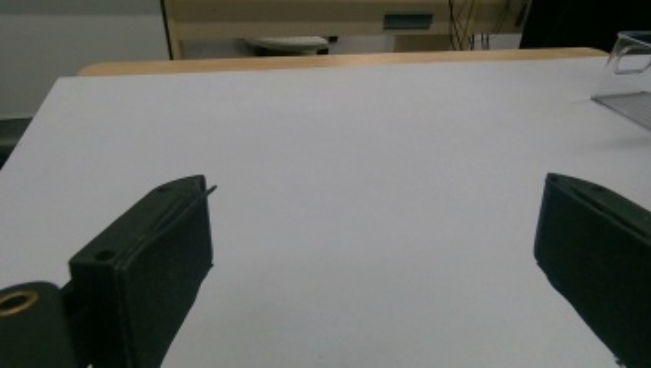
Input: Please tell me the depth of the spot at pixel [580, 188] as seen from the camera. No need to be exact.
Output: 84 mm.
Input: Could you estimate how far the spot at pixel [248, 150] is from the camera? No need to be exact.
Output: 313 mm.
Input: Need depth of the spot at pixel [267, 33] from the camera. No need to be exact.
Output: 1444 mm.
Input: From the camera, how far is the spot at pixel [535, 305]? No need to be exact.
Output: 209 mm.
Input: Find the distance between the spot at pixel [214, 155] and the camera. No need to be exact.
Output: 304 mm.
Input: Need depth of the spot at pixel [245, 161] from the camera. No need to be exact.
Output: 300 mm.
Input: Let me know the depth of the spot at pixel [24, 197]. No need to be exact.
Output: 253 mm.
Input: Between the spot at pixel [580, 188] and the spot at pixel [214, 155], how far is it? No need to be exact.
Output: 261 mm.
